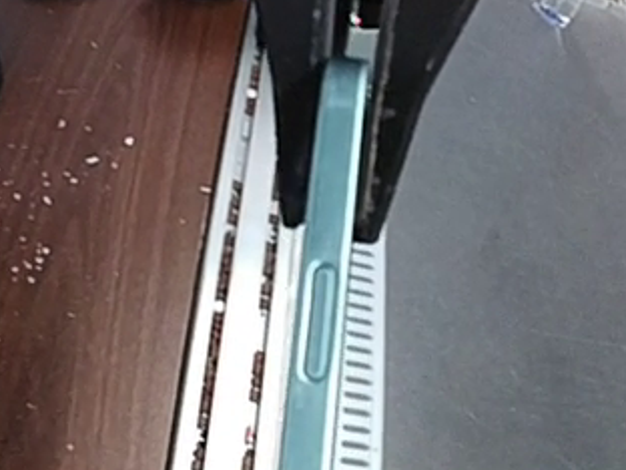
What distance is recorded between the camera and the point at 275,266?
1.536 feet

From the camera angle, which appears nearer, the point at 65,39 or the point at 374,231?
the point at 374,231

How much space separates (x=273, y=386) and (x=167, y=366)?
6.8cm

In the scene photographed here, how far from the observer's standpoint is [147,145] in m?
0.489

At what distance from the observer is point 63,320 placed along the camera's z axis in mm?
400

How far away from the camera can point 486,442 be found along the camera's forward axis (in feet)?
1.440

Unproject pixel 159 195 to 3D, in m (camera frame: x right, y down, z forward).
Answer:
(-0.108, -0.027, 0.469)

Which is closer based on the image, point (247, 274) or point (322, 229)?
point (322, 229)

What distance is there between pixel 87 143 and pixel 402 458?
31.1 cm

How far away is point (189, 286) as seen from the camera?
440mm

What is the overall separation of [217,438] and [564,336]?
282 millimetres

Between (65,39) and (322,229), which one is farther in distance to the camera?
(65,39)

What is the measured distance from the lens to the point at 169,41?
1.805 feet

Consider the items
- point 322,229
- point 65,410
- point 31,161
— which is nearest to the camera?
point 322,229

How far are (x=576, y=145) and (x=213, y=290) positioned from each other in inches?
15.78

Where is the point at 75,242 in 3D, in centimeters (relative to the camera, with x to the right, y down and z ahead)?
(-15.8, 0.6, 43.1)

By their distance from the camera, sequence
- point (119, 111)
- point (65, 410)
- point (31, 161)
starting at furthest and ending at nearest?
point (119, 111) > point (31, 161) > point (65, 410)

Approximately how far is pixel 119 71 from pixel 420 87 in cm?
45.0

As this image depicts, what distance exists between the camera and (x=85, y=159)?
46.5 centimetres

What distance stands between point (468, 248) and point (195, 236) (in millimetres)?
213

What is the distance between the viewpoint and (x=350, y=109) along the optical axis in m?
0.109

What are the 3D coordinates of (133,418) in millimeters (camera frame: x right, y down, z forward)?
(-106, 110, 382)

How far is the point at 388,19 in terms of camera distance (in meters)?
0.117
